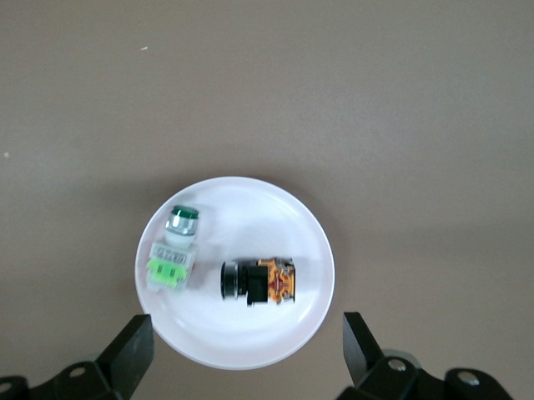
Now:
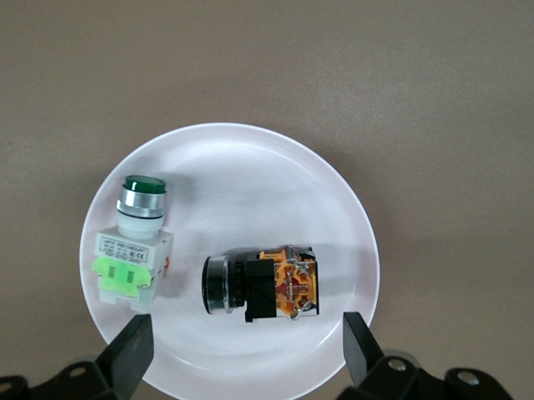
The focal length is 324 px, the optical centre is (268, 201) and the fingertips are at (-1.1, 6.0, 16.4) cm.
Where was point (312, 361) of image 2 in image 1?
[289, 335]
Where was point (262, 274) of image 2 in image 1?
[260, 275]
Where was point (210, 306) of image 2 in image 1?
[225, 294]
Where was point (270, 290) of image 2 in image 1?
[264, 285]
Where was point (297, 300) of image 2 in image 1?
[281, 292]
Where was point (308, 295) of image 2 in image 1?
[288, 289]
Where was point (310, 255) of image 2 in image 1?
[291, 264]
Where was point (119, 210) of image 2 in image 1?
[167, 228]
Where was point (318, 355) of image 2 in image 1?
[293, 331]
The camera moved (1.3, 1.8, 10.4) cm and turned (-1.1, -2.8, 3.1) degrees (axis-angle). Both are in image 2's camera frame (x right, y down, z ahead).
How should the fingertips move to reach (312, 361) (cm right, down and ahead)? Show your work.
In image 1: (289, 335)
Lens distortion: small
With the camera's turn undone = (289, 335) rotated by (1.1, 2.8, -3.1) degrees = (312, 327)
Disparity in y = 327 − 361 = -34 px
Pixels from centre = 327 − 201 = 126 px
Depth = (focal length × move down − pixels from centre × move ahead) ÷ disparity = (324 × 1.8 − 126 × 10.4) ÷ (-34) = (583.2 − 1310.4) ÷ (-34) = -727.2 ÷ (-34) = 21.4 cm
Right of the camera = (x − centre x) × depth ÷ focal length = (312 − 268) × 21.4 ÷ 324 = 2.9 cm
Down from the camera = (y − centre y) × depth ÷ focal length = (361 − 201) × 21.4 ÷ 324 = 10.6 cm
From the fingertips = (right, down, depth) − fingertips = (2.9, 10.6, 21.4) − (-1.1, 6.0, 16.4) = (4.0, 4.6, 5.0) cm
Between the fingers? no
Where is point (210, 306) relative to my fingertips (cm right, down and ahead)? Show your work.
In image 1: (225, 294)
Lens distortion: small
With the camera's turn undone = (225, 294) rotated by (1.1, 2.8, -3.1) degrees = (246, 289)
Disparity in x = 246 − 210 = 36 px
Pixels from centre = 246 − 268 = -22 px
Depth = (focal length × move right − pixels from centre × move ahead) ÷ disparity = (324 × 1.3 − (-22) × 10.4) ÷ 36 = (421.2 − (-228.8)) ÷ 36 = 650 ÷ 36 = 18.1 cm
Right of the camera = (x − centre x) × depth ÷ focal length = (210 − 268) × 18.1 ÷ 324 = -3.2 cm
Down from the camera = (y − centre y) × depth ÷ focal length = (306 − 201) × 18.1 ÷ 324 = 5.9 cm
From the fingertips = (right, down, depth) − fingertips = (-3.2, 5.9, 18.1) − (-1.1, 6.0, 16.4) = (-2.1, -0.1, 1.7) cm
Between the fingers? no
